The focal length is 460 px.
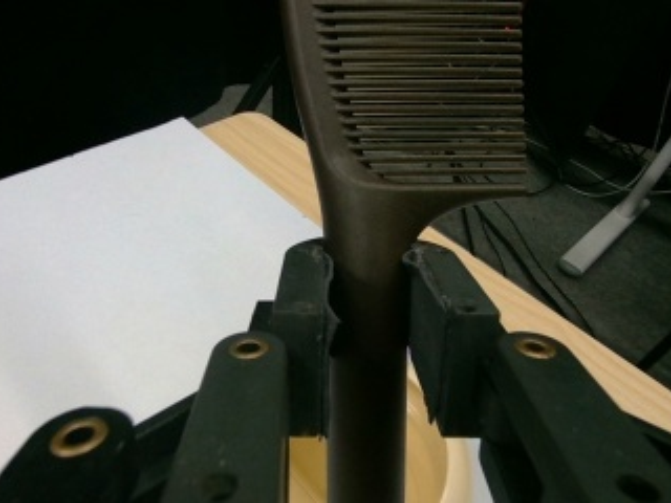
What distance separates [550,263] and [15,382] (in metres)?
1.364

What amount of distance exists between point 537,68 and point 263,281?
1.518 meters

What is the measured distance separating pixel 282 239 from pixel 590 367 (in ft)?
0.845

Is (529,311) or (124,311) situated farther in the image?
(529,311)

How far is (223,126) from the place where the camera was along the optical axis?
20.36 inches

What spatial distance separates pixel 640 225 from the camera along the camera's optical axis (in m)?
1.510

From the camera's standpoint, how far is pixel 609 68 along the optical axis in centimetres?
128.5

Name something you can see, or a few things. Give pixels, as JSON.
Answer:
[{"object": "dark brown slotted spatula", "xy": [416, 95]}]

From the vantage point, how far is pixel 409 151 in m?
0.082

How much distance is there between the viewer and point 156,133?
0.468 meters

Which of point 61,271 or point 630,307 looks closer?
point 61,271

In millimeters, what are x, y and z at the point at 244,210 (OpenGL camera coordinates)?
(-80, 36, -400)

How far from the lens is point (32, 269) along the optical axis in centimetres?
33.4

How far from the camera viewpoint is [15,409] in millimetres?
263

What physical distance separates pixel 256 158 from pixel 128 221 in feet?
0.509

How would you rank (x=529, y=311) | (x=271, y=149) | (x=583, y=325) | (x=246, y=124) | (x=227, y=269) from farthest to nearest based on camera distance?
(x=583, y=325), (x=246, y=124), (x=271, y=149), (x=529, y=311), (x=227, y=269)

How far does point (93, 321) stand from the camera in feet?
1.012

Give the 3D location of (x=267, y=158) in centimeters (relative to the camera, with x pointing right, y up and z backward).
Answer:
(-7.2, 9.9, -48.2)
